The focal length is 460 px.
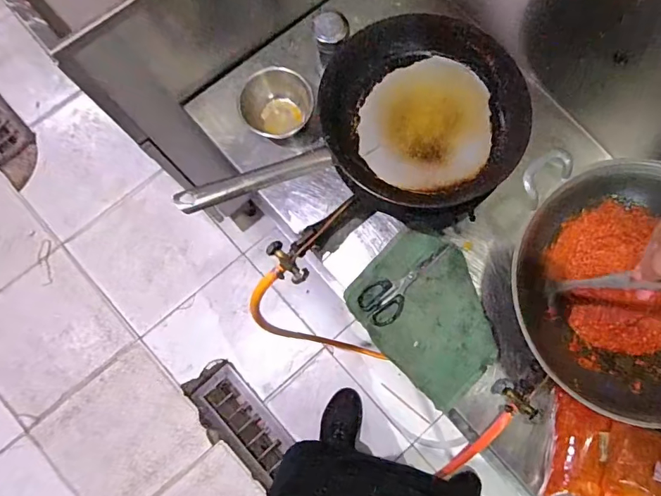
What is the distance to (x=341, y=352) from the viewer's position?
144.5 cm

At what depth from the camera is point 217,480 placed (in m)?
1.41

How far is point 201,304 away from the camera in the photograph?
1580 millimetres

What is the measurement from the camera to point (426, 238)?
0.84 m

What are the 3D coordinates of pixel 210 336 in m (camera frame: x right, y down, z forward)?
(-0.370, 0.289, 1.539)

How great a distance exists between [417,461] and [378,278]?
802mm

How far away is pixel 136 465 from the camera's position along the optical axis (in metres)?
1.46

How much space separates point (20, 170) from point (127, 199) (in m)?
0.38

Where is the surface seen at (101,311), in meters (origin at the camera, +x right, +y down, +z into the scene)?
(-0.717, 0.212, 1.616)

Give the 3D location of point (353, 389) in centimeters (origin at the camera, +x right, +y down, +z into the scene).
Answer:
(8.0, 44.2, 140.9)

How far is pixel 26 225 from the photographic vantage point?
1708 mm

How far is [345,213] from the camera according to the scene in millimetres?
834

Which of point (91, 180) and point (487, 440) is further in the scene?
point (91, 180)

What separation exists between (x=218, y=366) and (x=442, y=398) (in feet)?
2.91

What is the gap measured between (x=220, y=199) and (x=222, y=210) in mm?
850

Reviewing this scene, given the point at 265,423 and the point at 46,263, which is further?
the point at 46,263

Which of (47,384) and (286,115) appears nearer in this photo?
(286,115)

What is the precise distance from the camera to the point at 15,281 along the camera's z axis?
170.5 cm

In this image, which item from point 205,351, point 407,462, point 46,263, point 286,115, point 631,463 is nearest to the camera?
point 631,463

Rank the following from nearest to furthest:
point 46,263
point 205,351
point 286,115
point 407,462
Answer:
point 286,115
point 407,462
point 205,351
point 46,263

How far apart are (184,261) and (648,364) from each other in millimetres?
1395

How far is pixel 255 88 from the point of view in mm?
887

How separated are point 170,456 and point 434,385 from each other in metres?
1.01
